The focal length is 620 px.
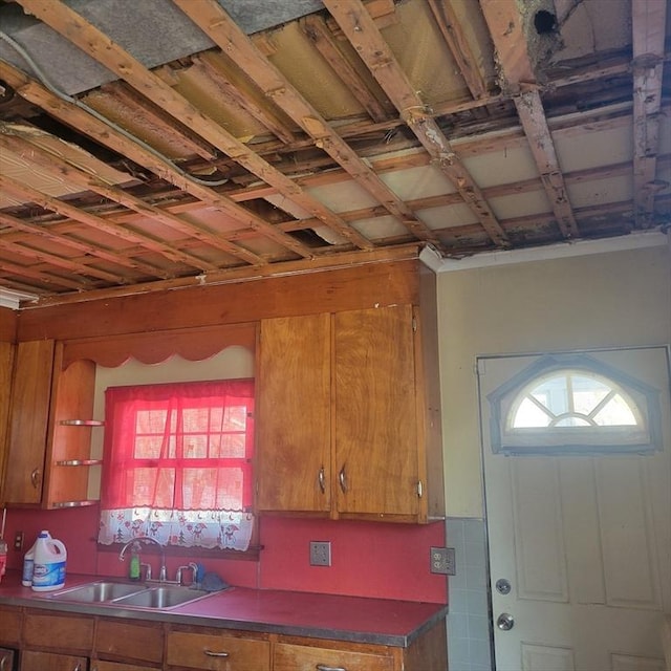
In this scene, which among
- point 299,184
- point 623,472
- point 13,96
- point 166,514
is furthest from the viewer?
point 166,514

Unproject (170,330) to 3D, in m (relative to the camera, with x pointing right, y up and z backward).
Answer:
(-0.92, 0.03, -3.50)

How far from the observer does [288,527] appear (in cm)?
321

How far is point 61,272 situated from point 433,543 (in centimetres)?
240

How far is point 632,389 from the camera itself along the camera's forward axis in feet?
8.93

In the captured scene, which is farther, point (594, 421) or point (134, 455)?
point (134, 455)

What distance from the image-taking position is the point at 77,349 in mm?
3744

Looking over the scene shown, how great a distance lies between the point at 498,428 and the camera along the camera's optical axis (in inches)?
115

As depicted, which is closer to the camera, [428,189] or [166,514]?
[428,189]

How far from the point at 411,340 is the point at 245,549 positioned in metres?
1.41

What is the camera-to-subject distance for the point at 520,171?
7.39 feet

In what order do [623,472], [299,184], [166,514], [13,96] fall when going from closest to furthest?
[13,96]
[299,184]
[623,472]
[166,514]

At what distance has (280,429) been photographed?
3.12 meters

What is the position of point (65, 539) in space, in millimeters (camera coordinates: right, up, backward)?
(-1615, -1220, -3736)

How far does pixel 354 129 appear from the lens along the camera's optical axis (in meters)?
1.91

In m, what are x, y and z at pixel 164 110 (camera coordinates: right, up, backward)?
(-0.49, 0.65, -1.80)

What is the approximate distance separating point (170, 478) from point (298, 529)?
0.82 m

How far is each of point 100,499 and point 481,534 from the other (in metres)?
2.23

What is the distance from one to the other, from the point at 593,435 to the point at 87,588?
2.68 meters

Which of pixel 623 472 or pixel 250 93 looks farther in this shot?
pixel 623 472

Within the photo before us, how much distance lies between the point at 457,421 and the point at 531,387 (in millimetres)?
380

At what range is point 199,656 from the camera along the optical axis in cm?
261

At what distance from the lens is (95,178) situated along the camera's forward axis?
85.1 inches
